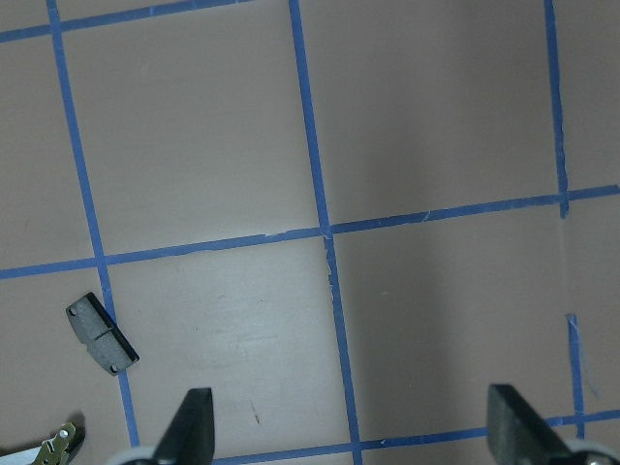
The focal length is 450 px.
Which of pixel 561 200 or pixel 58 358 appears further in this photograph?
pixel 58 358

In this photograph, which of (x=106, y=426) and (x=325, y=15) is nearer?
(x=325, y=15)

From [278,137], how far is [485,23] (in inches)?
9.11

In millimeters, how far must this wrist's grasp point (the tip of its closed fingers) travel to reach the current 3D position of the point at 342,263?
311

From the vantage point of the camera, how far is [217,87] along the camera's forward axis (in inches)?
17.82

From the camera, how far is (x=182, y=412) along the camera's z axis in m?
0.127

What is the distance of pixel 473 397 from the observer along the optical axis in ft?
1.582

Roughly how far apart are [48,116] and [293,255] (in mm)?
288

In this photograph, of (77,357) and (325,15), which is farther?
(77,357)

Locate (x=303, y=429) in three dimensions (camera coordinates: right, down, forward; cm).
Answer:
(-1.0, 21.4, 49.1)

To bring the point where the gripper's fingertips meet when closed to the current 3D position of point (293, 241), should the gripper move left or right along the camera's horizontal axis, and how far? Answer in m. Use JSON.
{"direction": "left", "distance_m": 0.033}

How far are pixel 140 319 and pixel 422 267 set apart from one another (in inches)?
11.97

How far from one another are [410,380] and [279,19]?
1.296ft

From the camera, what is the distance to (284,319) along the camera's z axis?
478 millimetres

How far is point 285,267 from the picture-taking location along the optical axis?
1.547ft

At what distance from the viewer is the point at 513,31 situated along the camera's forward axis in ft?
1.442

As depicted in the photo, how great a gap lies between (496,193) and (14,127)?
50.0 cm

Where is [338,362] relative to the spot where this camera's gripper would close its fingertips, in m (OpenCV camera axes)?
(0.015, 0.080, 0.321)

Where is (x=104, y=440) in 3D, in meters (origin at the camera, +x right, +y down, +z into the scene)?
(-0.232, 0.229, 0.498)

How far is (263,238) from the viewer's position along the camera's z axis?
0.469 meters

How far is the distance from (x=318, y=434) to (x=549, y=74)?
44.4 centimetres

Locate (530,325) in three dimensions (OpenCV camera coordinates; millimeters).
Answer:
(229, 96, 472)

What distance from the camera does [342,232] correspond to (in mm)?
466

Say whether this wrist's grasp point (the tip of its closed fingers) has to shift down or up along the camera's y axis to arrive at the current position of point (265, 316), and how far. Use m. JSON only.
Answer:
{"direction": "down", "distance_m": 0.030}

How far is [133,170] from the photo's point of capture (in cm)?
46.4
